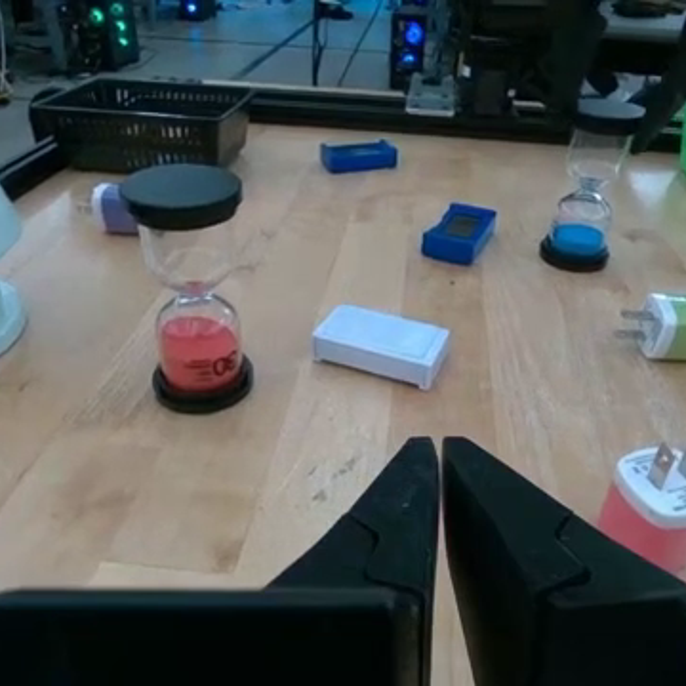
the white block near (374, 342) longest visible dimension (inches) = 2.5
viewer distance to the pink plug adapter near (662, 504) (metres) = 0.196
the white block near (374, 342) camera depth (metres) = 0.297
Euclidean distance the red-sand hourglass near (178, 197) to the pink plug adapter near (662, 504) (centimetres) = 19.6
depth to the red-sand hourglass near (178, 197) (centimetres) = 22.4
